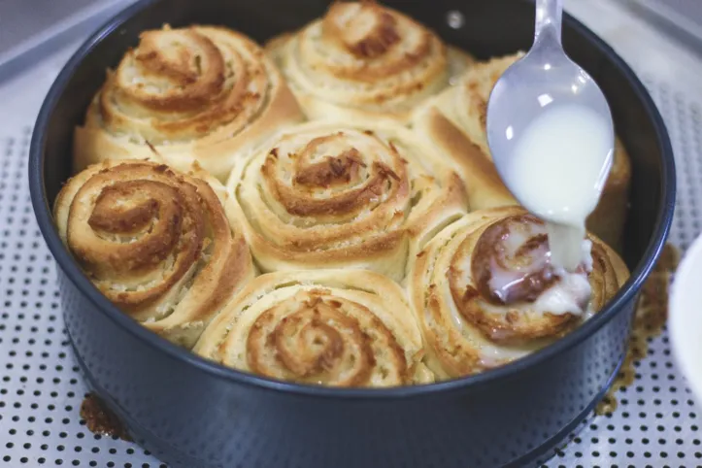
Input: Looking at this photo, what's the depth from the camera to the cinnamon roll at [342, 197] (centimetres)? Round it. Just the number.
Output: 45
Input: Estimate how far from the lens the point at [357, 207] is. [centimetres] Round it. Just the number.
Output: 46
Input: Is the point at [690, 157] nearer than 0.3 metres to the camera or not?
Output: No.
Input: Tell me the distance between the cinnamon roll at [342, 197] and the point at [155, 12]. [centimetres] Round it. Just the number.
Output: 12
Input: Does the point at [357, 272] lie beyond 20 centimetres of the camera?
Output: Yes.
